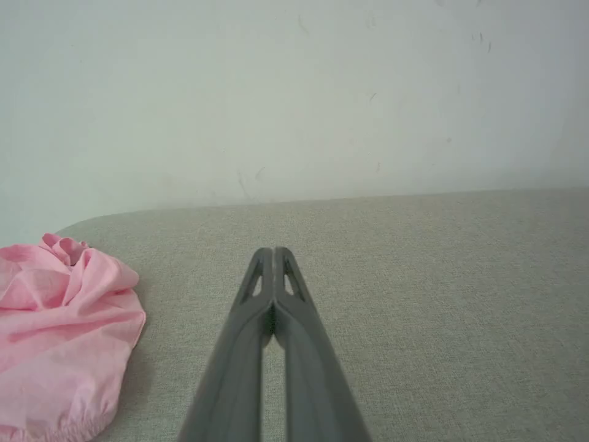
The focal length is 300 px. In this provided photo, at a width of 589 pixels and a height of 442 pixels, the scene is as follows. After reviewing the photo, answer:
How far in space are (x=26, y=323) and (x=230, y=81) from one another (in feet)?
1.202

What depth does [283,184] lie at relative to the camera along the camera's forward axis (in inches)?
21.39

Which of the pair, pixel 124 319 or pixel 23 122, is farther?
pixel 23 122

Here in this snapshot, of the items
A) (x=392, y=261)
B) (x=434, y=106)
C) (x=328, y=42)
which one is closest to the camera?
(x=392, y=261)

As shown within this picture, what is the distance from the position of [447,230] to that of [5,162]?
682mm

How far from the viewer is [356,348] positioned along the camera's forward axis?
0.240m

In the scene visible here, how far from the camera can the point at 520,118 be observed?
1.697 feet

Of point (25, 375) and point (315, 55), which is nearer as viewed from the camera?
point (25, 375)

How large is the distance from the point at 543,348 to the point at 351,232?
0.200 meters

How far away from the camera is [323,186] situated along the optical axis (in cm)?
55.5

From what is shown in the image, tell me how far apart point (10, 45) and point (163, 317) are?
0.429m

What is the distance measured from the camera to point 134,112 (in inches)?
17.16

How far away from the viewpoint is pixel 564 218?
36.6cm

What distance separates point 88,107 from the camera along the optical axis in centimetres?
42.4

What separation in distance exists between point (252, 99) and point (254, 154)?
0.299 ft

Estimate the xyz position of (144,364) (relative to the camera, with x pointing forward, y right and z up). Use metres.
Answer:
(0.239, -0.121, -0.116)

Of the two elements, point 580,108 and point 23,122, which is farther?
point 580,108

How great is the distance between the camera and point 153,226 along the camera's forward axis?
1.369 ft

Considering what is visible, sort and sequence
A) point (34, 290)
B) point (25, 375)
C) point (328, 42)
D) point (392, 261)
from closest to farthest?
point (25, 375) → point (34, 290) → point (392, 261) → point (328, 42)

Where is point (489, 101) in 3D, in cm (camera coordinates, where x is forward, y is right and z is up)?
(49.5, 32.2, 19.7)

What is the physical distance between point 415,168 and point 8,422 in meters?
0.591

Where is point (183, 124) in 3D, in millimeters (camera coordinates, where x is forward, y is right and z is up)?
(455, -172, 149)

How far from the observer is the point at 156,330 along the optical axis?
266 millimetres
